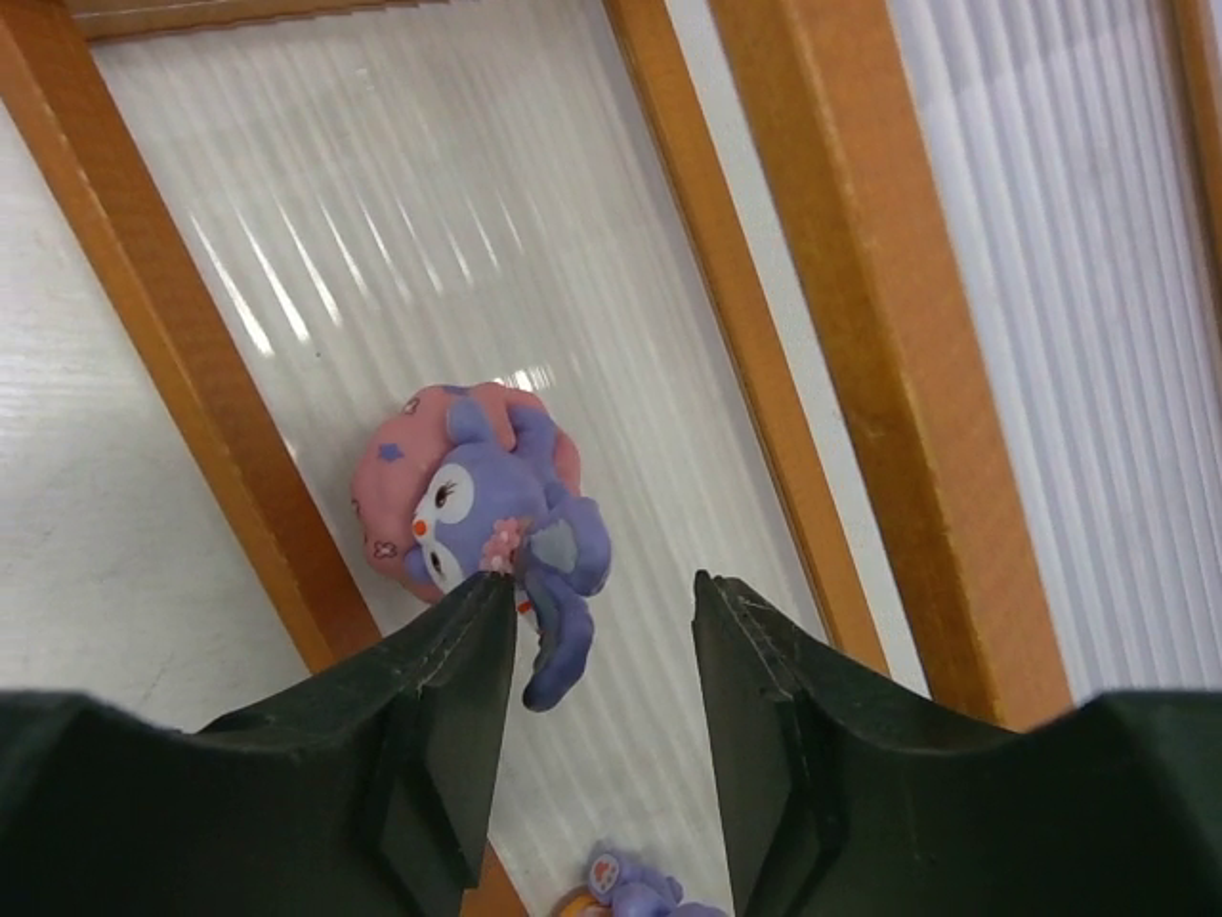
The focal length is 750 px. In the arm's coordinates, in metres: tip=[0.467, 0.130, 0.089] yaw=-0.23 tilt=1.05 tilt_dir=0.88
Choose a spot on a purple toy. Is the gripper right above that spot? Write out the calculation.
Purple toy: at (478, 507)
Going straight down, the gripper lands at: (592, 550)
Gap right in the image ≈ -0.016 m
Gap up in the image ≈ 0.008 m
Image right, in the arm's axes = (cos(yaw), sin(yaw)) = (cos(-0.23), sin(-0.23)) = (0.974, -0.228)
Image up, in the arm's axes = (-sin(yaw), cos(yaw)) = (0.228, 0.974)
Move = gap right × image right + gap up × image up = -0.016 × (0.974, -0.228) + 0.008 × (0.228, 0.974) = (-0.014, 0.011) m
New position = tip + move = (0.467, 0.130) + (-0.014, 0.011) = (0.453, 0.141) m
Length of the move = √((-0.014)² + 0.011²) = 0.018 m
Lined up (within 0.02 m)? 0.018 < 0.02, so yes
